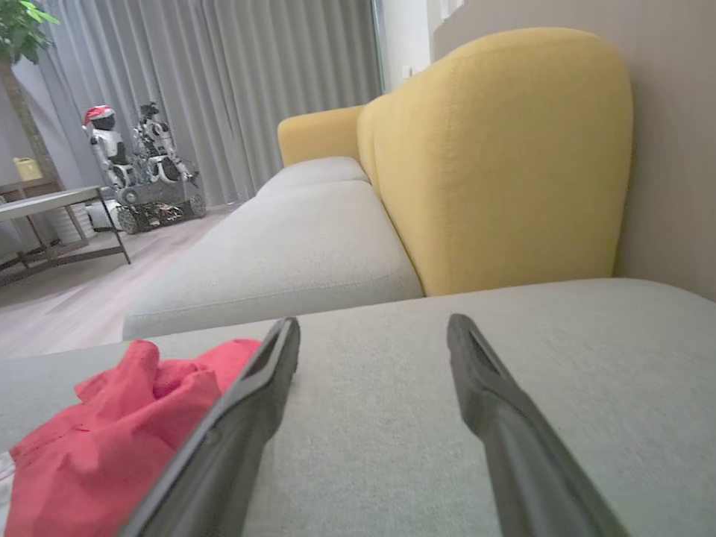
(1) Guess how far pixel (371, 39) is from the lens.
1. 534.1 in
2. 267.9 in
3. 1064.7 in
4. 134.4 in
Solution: 4.
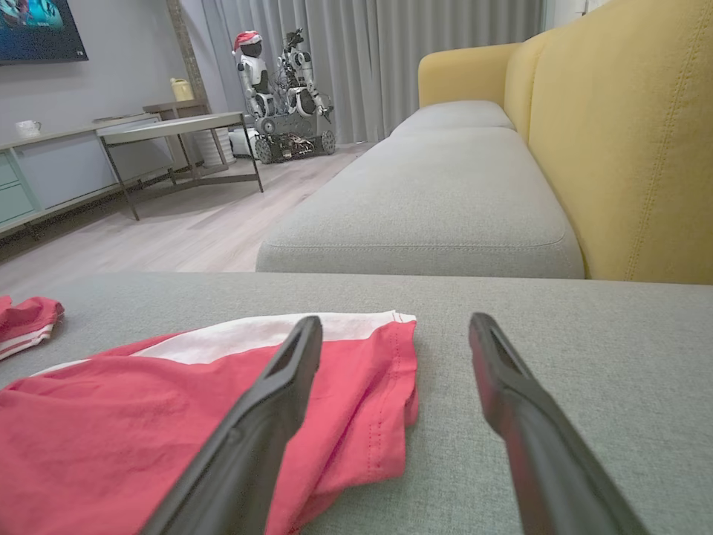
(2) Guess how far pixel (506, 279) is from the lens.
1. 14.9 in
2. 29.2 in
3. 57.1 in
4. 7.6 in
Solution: 1.
